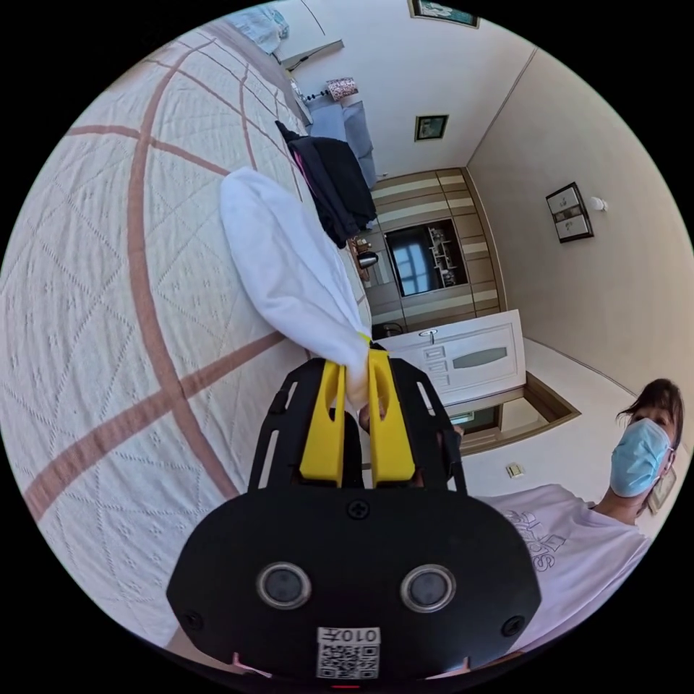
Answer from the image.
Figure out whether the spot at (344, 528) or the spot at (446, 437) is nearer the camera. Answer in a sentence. The spot at (446, 437) and the spot at (344, 528) differ in depth, and the closer of them is the spot at (344, 528).
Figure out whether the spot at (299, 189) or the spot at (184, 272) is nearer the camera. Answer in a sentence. The spot at (184, 272) and the spot at (299, 189) differ in depth, and the closer of them is the spot at (184, 272).
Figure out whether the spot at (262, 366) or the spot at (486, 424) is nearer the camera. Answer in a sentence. The spot at (486, 424) and the spot at (262, 366) differ in depth, and the closer of them is the spot at (262, 366).
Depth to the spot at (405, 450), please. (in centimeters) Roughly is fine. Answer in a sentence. The estimated depth of the spot at (405, 450) from the camera is 7 cm.
